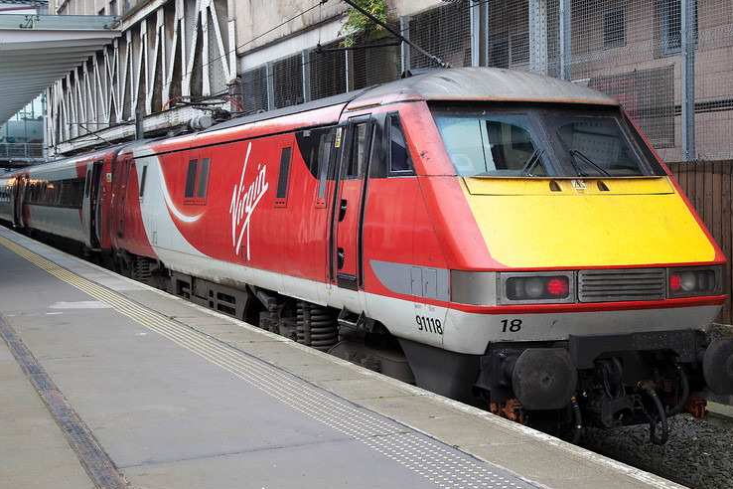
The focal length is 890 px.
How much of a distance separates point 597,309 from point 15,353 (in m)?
5.57

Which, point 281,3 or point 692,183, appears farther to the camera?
point 281,3

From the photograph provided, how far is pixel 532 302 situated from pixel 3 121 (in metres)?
55.3

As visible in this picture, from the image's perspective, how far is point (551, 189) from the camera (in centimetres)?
657

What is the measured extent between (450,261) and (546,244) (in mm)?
676

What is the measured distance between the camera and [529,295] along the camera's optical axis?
19.5 ft

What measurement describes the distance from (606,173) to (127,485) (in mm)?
4280

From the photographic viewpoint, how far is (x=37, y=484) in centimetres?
467

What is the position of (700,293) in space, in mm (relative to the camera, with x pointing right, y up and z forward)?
(2424, -357, 6378)

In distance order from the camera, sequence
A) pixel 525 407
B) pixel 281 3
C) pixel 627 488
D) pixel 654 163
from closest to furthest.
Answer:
1. pixel 627 488
2. pixel 525 407
3. pixel 654 163
4. pixel 281 3

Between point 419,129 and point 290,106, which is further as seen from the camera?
point 290,106

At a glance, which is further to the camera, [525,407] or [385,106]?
[385,106]

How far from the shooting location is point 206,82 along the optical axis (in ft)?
103

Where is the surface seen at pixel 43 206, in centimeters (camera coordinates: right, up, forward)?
(-1060, 125, 2928)

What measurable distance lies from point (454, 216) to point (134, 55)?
124ft

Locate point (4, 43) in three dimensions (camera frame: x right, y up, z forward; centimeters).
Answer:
(-1027, 571, 2536)

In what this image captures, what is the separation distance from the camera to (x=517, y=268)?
233 inches

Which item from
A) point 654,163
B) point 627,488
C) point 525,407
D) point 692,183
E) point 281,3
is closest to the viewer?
point 627,488

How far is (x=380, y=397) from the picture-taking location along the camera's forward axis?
259 inches

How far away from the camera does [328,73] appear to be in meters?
21.2

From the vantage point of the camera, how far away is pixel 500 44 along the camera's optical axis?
48.5 ft

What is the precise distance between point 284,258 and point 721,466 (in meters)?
4.67

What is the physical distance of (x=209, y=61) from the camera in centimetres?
3119
